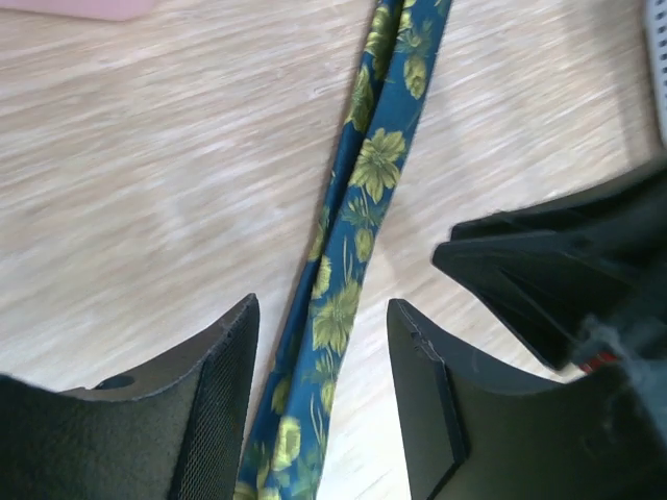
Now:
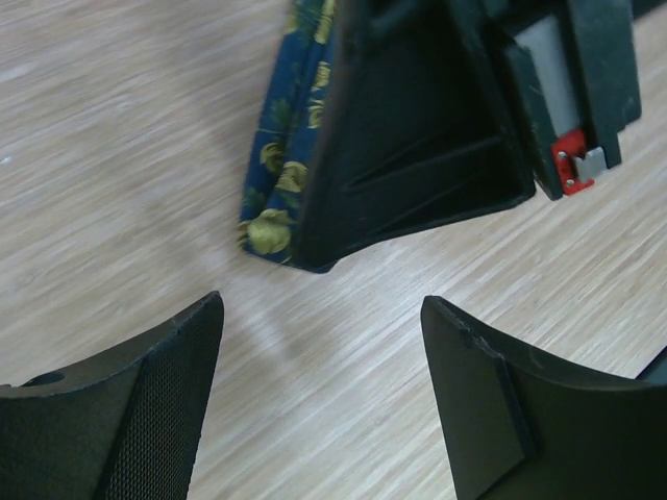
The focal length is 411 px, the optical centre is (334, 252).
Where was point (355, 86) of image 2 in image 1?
moved
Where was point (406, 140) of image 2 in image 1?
moved
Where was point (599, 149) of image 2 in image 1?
moved
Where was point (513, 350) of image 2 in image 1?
on the gripper
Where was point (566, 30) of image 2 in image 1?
moved
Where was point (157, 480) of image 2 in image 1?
on the gripper
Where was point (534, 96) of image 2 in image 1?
moved
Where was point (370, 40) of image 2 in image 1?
moved
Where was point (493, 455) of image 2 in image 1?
on the gripper
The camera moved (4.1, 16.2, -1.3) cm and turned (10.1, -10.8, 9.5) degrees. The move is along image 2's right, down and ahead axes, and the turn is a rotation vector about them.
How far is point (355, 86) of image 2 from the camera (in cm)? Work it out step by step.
Same point in image 1: it moved, so can't triangulate
Estimated depth ~ 9.9 cm
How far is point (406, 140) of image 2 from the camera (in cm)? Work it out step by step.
Same point in image 1: it moved, so can't triangulate
Estimated depth ~ 11.6 cm
